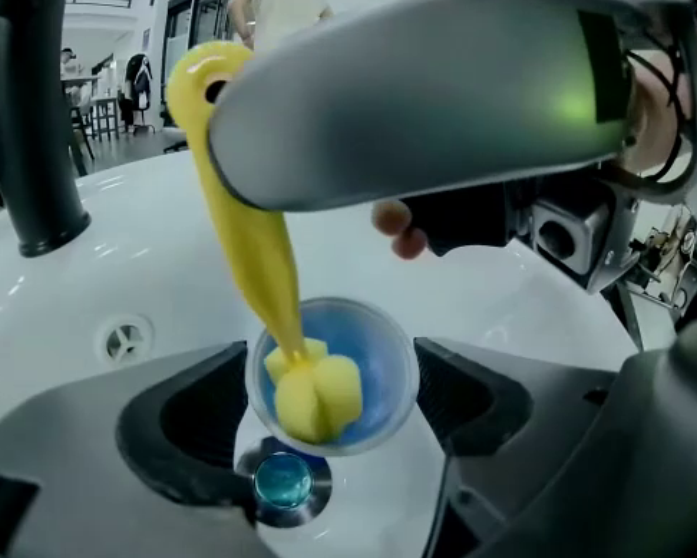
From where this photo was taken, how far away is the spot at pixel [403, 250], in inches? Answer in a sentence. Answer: The spot at pixel [403, 250] sits 3.9 inches from the camera.
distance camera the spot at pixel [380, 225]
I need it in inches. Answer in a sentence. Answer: In camera coordinates, the spot at pixel [380, 225] has a depth of 3.6 inches.
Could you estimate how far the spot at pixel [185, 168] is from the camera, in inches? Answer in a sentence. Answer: Measured from the camera, the spot at pixel [185, 168] is 5.7 inches away.
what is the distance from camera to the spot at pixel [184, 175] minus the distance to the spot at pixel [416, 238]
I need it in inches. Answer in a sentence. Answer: The depth of the spot at pixel [184, 175] exceeds that of the spot at pixel [416, 238] by 1.6 inches.
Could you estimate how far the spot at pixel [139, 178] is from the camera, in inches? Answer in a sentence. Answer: The range from the camera to the spot at pixel [139, 178] is 4.4 inches.
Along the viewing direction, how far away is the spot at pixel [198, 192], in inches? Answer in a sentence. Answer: The spot at pixel [198, 192] has a depth from the camera of 5.5 inches.
